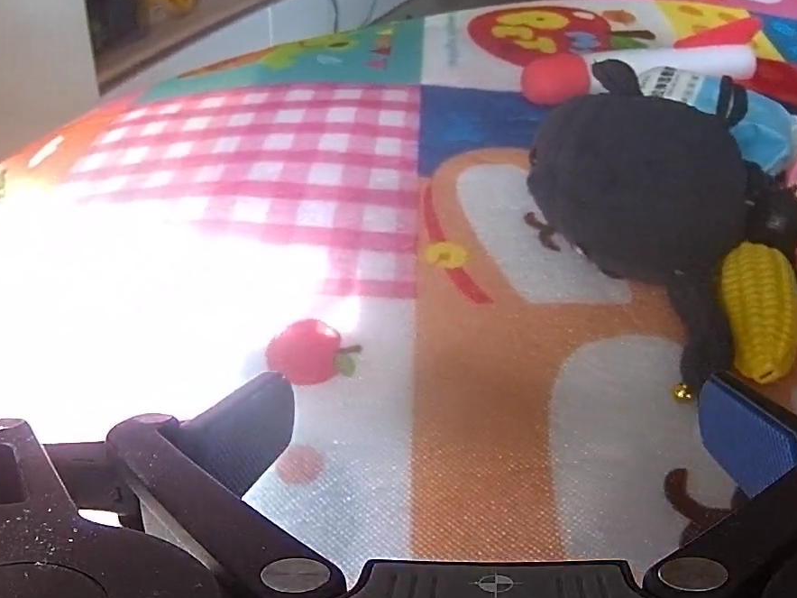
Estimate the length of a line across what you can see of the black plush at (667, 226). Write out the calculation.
True span ~ 7.8 cm
Opposite edges: (542, 213), (744, 234)
Span in the image = sqrt((744 - 542)**2 + (234 - 213)**2) = 203 px
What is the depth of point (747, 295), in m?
0.225
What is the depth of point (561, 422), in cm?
20.6
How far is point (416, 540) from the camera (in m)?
0.166
